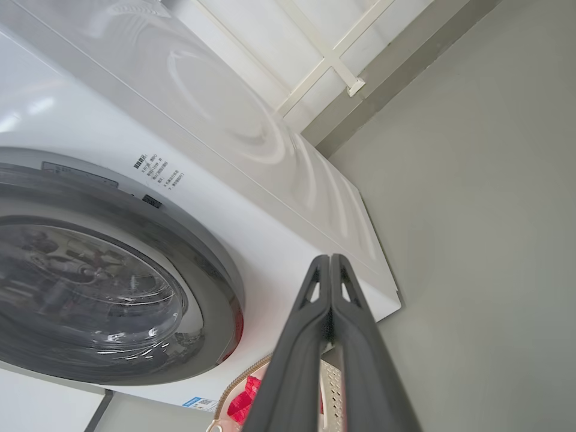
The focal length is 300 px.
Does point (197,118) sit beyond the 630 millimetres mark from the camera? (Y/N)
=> N
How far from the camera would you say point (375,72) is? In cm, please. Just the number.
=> 107.9
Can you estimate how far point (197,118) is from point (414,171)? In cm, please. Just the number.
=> 55.4
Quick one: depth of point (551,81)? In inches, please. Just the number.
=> 21.3
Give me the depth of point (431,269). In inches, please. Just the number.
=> 21.5
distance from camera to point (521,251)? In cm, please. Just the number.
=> 43.1
